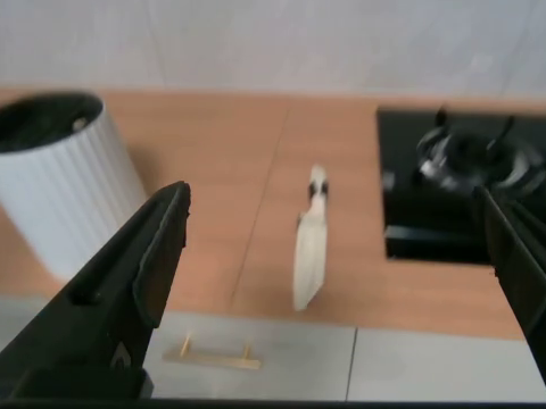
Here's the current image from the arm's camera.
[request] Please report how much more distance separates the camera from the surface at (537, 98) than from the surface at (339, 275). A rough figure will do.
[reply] The distance from the camera to the surface at (537, 98) minus the distance to the surface at (339, 275) comes out to 28 centimetres.
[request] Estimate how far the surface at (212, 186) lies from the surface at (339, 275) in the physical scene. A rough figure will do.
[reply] The segment joining the surface at (339, 275) and the surface at (212, 186) has a length of 26 centimetres.
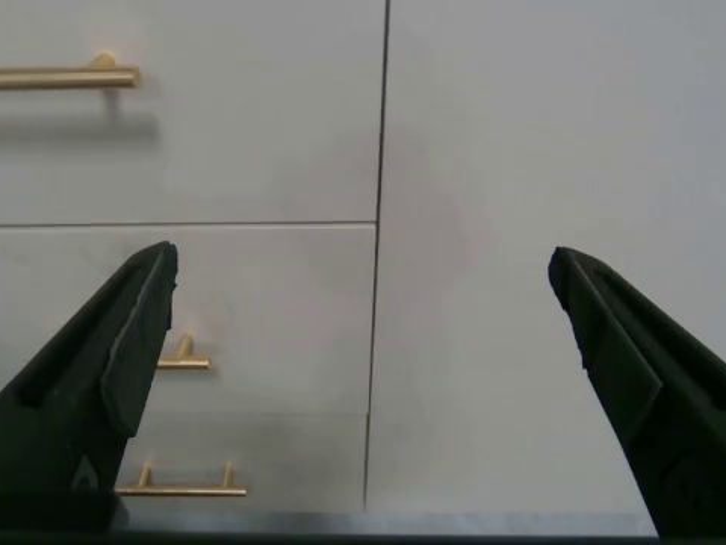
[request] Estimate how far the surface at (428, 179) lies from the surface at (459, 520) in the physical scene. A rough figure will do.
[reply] The segment joining the surface at (459, 520) and the surface at (428, 179) has a length of 55 centimetres.
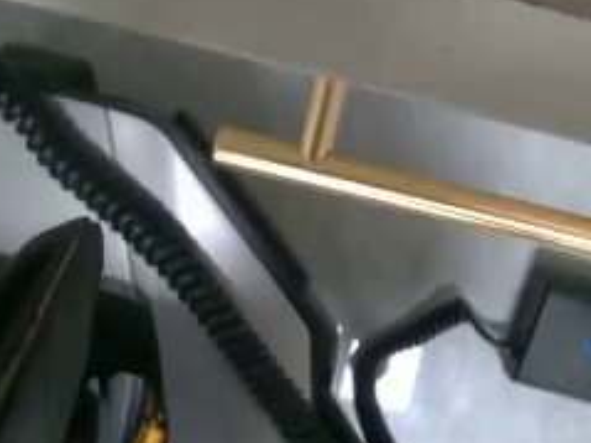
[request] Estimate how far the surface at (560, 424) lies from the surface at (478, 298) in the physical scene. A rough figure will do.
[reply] The segment joining the surface at (478, 298) and the surface at (560, 424) has a length of 15 centimetres.
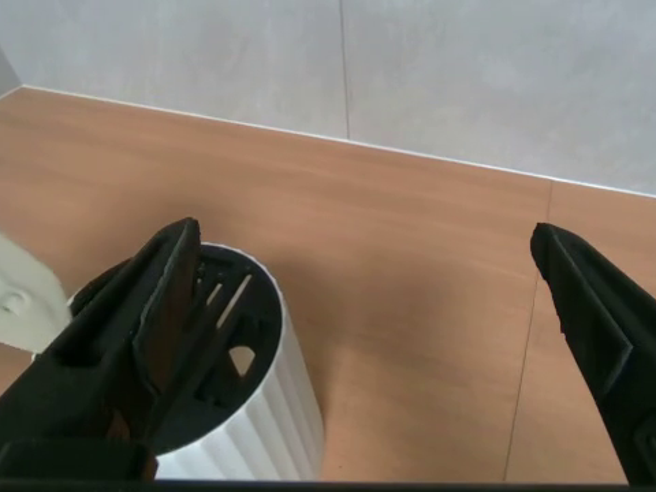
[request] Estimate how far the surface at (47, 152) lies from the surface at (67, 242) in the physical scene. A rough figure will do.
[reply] The segment joining the surface at (67, 242) and the surface at (47, 152) has a length of 28 centimetres.
